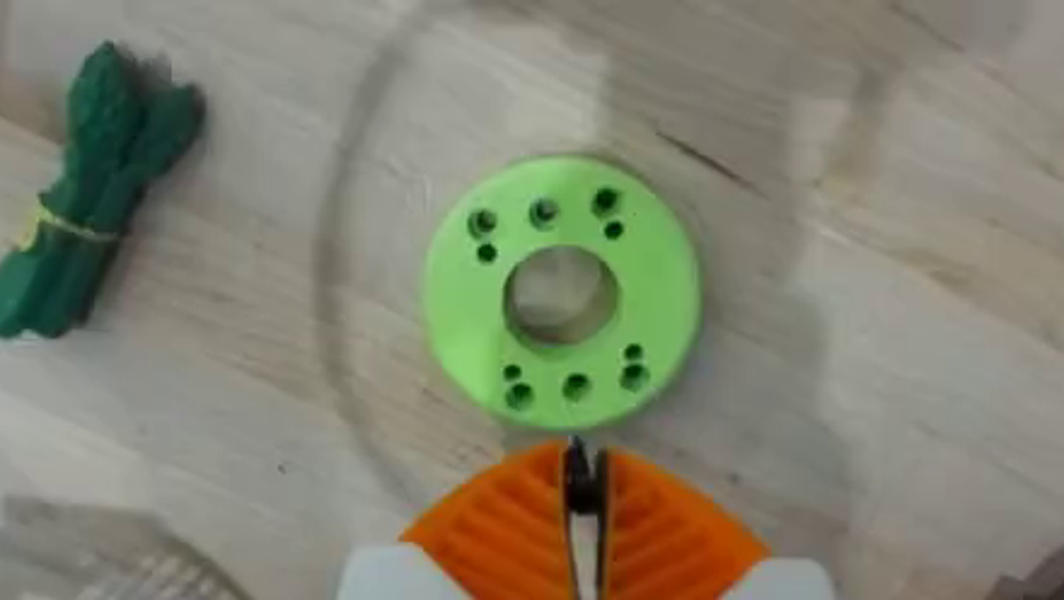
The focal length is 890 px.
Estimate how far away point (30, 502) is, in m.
0.326
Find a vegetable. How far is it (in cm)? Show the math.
Pixel: (81, 187)
Endpoints: (9, 337), (161, 64)
Apparent size = sqrt((161 - 9)^2 + (337 - 64)^2) = 312 px
Real size ≈ 9.8 cm
Distance = focal length * real size / apparent size = 890 * 9.8 / 312 = 28.0 cm
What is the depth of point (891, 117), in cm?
27.8
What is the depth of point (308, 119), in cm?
27.8
